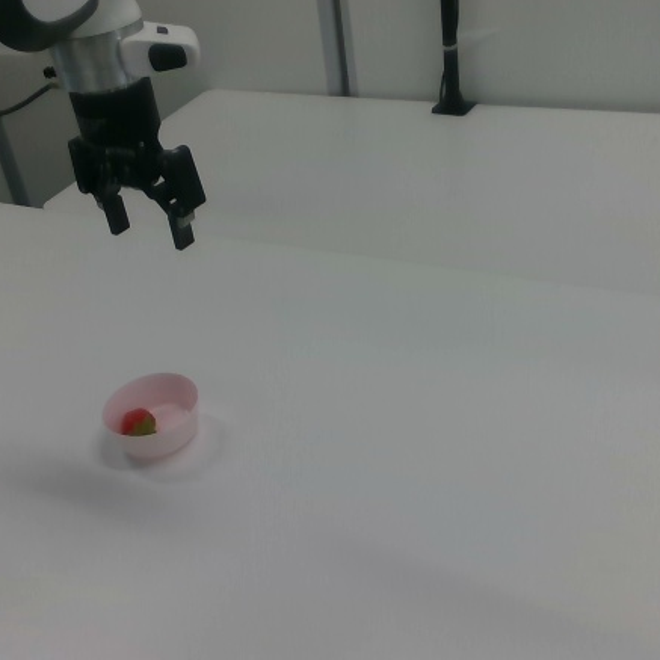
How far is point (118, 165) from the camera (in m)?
0.88
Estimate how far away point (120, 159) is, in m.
0.88
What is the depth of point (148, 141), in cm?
85.2
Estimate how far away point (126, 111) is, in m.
0.83
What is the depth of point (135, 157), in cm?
86.4
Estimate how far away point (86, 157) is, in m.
0.91
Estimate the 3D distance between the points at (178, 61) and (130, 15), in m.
0.06
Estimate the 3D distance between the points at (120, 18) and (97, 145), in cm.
11.9
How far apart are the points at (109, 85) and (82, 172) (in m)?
0.14
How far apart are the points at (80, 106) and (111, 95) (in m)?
0.03
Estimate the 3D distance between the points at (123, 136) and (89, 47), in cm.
8.6
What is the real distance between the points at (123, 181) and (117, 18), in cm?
16.6
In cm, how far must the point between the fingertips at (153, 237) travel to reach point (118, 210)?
5.0
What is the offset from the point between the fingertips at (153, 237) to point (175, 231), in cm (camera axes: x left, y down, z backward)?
-3.0, -0.3, 4.5
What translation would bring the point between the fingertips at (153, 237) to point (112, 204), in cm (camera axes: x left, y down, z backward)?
4.3, -3.4, -0.5
